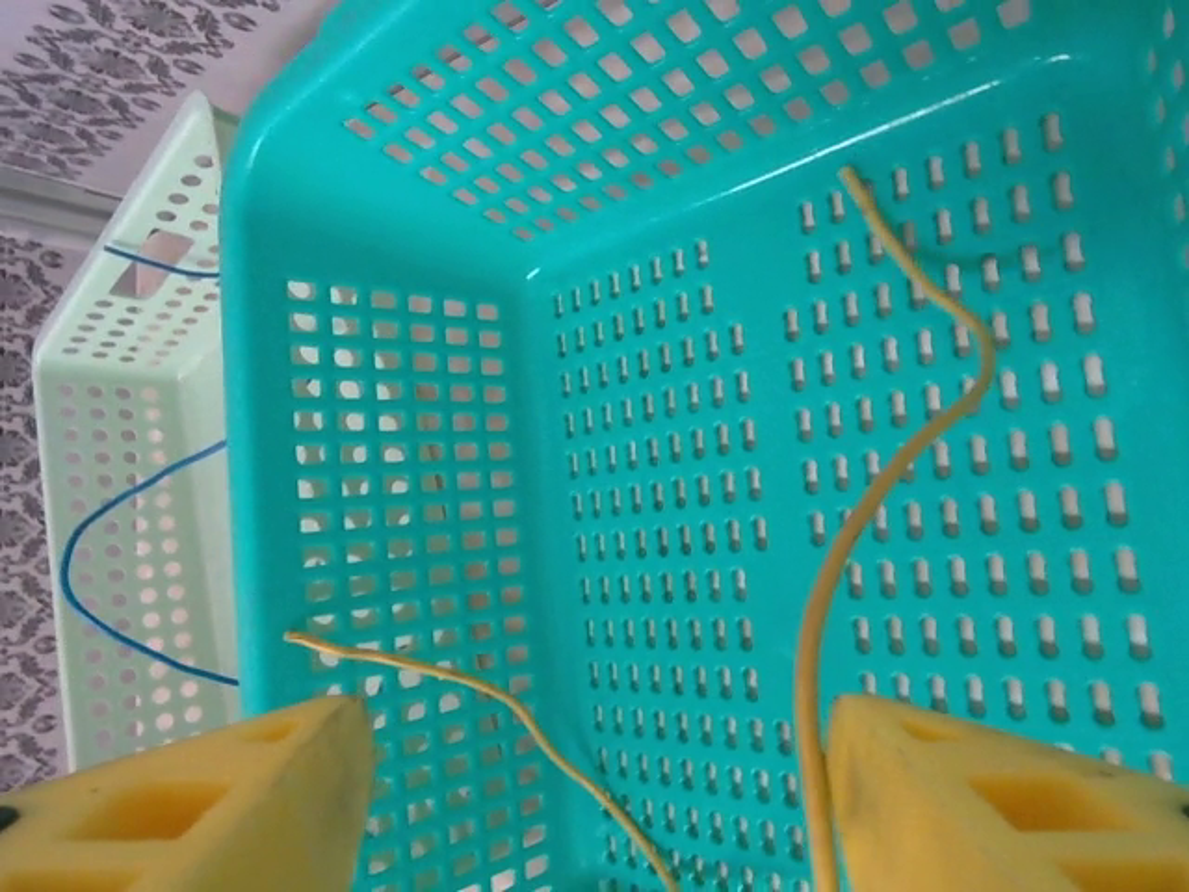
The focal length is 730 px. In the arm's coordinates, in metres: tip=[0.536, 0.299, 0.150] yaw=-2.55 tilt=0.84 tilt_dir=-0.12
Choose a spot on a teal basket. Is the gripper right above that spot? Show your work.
Teal basket: at (580, 352)
Spot straight below the gripper: (916, 607)
Offset right in the picture ≈ -0.116 m
Offset up in the picture ≈ 0.083 m
Picture right, in the arm's axes = (cos(yaw), sin(yaw)) = (cos(-2.55), sin(-2.55)) = (-0.830, -0.558)
Picture up, in the arm's axes = (-sin(yaw), cos(yaw)) = (0.558, -0.830)
Move = offset right × picture right + offset up × picture up = -0.116 × (-0.830, -0.558) + 0.083 × (0.558, -0.830) = (0.143, -0.004) m
Goal = tip + move = (0.536, 0.299) + (0.143, -0.004) = (0.679, 0.295) m
Length of the move = √(0.143² + (-0.004)²) = 0.143 m
Lined up (within 0.02 m)? 0.143 ≥ 0.02, so no
